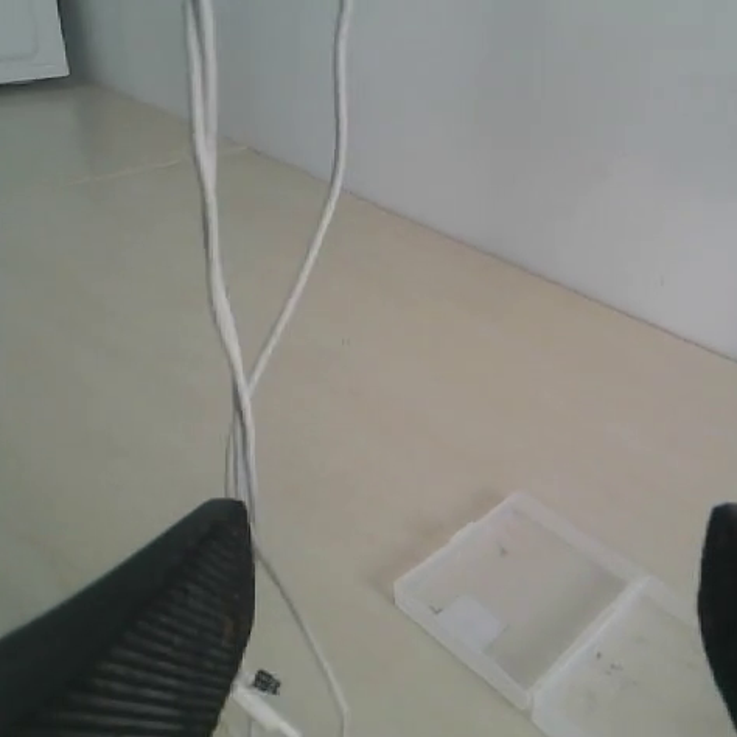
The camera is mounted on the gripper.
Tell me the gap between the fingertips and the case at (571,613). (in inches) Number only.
12.8
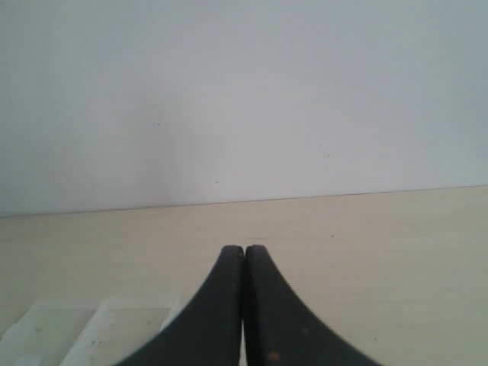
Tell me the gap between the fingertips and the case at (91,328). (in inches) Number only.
15.2
